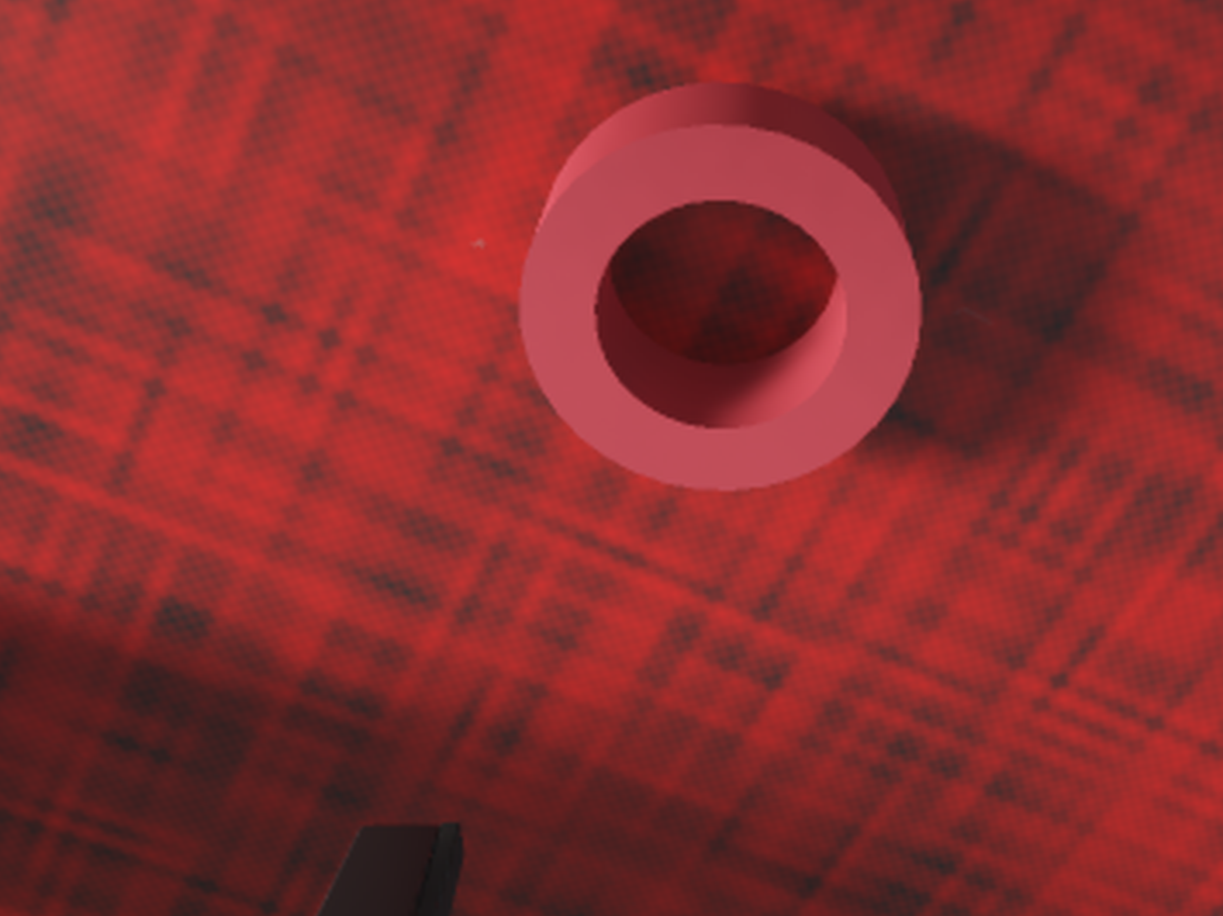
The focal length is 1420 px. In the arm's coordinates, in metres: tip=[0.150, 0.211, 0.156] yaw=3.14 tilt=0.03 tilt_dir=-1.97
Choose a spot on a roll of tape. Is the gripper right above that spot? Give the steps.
Roll of tape: pixel (696, 399)
Where the gripper would land: (823, 432)
Error right in the picture ≈ -0.017 m
Error up in the picture ≈ 0.001 m
Picture right, in the arm's axes = (cos(yaw), sin(yaw)) = (cos(3.14), sin(3.14)) = (-1.000, 0.002)
Picture up, in the arm's axes = (-sin(yaw), cos(yaw)) = (-0.002, -1.000)
Move = error right * picture right + error up * picture up = -0.017 * (-1.000, 0.002) + 0.001 * (-0.002, -1.000) = (0.017, -0.001) m
New position = tip + move = (0.150, 0.211) + (0.017, -0.001) = (0.167, 0.210) m
Distance to move = sqrt(0.017^2 + (-0.001)^2) = 0.017 m
Lined up (within 0.02 m)? 0.017 < 0.02, so yes
